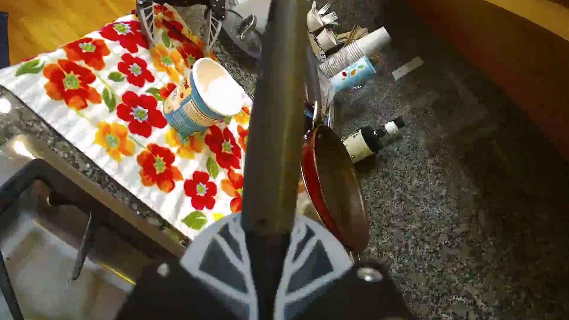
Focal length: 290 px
Query: How much does the cup seen at (x=200, y=113) measure along its longest side? Use a full sentence.
Result: Tip to tip, the cup seen at (x=200, y=113) measures about 11.3 cm.
Query: depth check: the stove seen at (x=26, y=250) vs the cup seen at (x=200, y=113), which is farther
Use a full sentence.
Result: Of the stove seen at (x=26, y=250) and the cup seen at (x=200, y=113), the one with the larger depth is the cup.
Query: Set the gripper width for the cup seen at (x=200, y=113): how wide is it? Use a full sentence.
Result: To fit around the cup seen at (x=200, y=113), the fingers should spread 7.6 cm.
